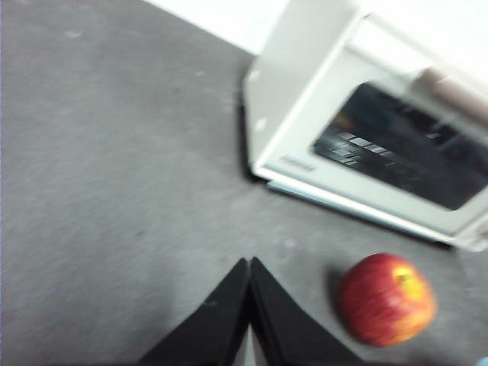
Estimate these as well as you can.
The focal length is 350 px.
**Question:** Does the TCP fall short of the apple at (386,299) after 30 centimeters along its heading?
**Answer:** no

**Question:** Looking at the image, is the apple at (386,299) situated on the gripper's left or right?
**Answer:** Right, I think.

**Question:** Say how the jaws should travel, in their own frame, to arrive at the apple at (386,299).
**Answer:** The gripper should go 11.1 centimeters to the right, 11.8 centimeters down and 12.9 centimeters forward.

